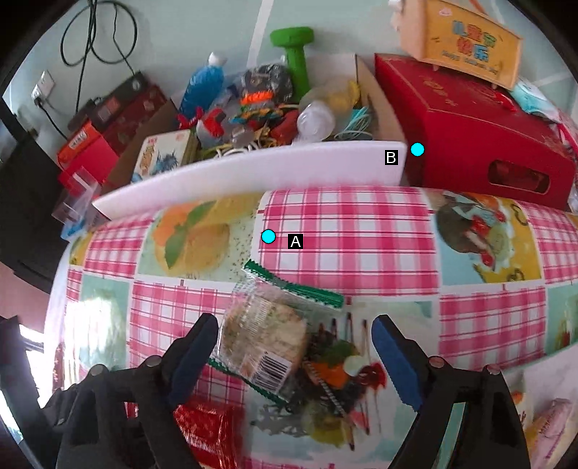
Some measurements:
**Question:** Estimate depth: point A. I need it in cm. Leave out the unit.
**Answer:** 15.6

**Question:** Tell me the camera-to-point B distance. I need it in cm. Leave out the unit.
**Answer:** 19.6

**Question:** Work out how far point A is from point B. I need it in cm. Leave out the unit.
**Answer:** 18.8

